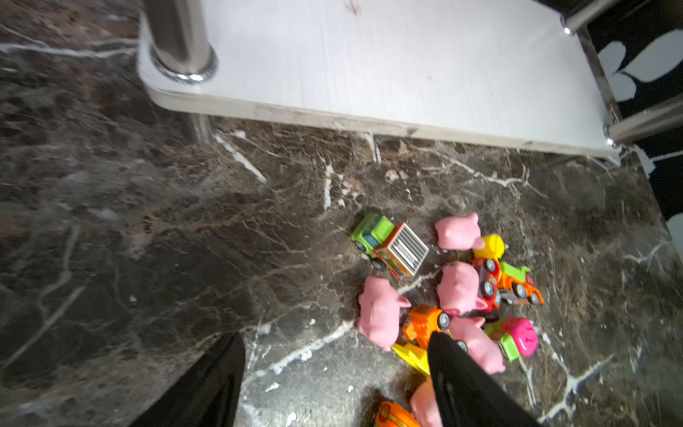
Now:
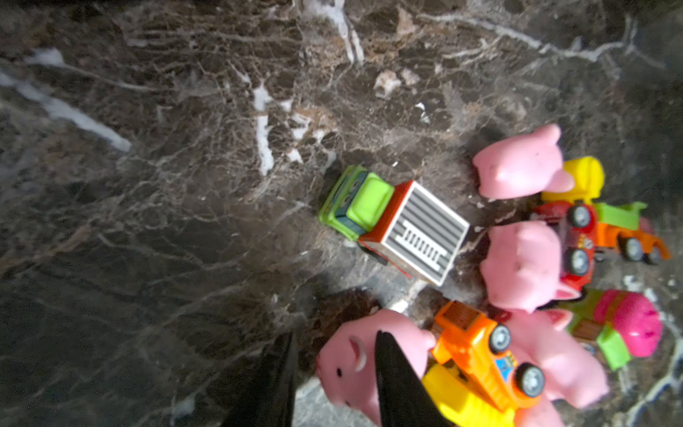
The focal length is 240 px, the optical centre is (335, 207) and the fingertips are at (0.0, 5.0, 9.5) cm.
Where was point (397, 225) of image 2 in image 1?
[395, 240]
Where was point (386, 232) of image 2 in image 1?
[390, 243]
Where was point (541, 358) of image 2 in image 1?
[466, 340]
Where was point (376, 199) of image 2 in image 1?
[386, 228]
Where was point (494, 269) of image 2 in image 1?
[443, 288]
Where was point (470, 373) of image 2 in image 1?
[426, 338]
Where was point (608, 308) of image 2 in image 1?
[508, 324]
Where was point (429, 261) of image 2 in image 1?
[409, 262]
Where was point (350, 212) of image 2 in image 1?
[372, 232]
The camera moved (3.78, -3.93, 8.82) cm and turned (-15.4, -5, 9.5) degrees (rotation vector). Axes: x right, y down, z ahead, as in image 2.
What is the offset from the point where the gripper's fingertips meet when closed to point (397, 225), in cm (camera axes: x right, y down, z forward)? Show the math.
Same point in image 1: (395, 240)
Lens distortion: small
Without the rotation = (395, 240) rotated by (15.4, 5, -9.5) degrees = (418, 163)
Parallax in y = 163 - 225 = -62 px
Pixels from centre = 163 - 207 = -44 px
Depth = (focal length × move down - pixels from centre × move ahead) / parallax = (240 × (-3.93) - (-44) × 8.82) / (-62) = (-943.2 - (-388.08)) / (-62) = -555.12 / (-62) = 9.0 cm
Right of the camera = (x - centre x) × depth / focal length = (397 - 335) × 9.0 / 240 = 2.3 cm
Down from the camera = (y - centre y) × depth / focal length = (225 - 207) × 9.0 / 240 = 0.7 cm
Offset = (right, down, depth) - fingertips = (2.3, 0.7, 9.0) - (0.0, 5.0, 9.5) = (2.3, -4.3, -0.5) cm
Would the fingertips close on that exact spot? no
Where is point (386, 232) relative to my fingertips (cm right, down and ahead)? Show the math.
Same point in image 1: (390, 243)
Lens distortion: small
Without the rotation = (390, 243) rotated by (15.4, 5, -9.5) degrees = (413, 167)
Parallax in y = 167 - 232 = -65 px
Pixels from centre = 167 - 207 = -40 px
Depth = (focal length × move down - pixels from centre × move ahead) / parallax = (240 × (-3.93) - (-40) × 8.82) / (-65) = (-943.2 - (-352.8)) / (-65) = -590.4 / (-65) = 9.1 cm
Right of the camera = (x - centre x) × depth / focal length = (386 - 335) × 9.1 / 240 = 1.9 cm
Down from the camera = (y - centre y) × depth / focal length = (232 - 207) × 9.1 / 240 = 0.9 cm
Offset = (right, down, depth) - fingertips = (1.9, 0.9, 9.1) - (0.0, 5.0, 9.5) = (1.9, -4.1, -0.4) cm
Would the fingertips close on that exact spot? no
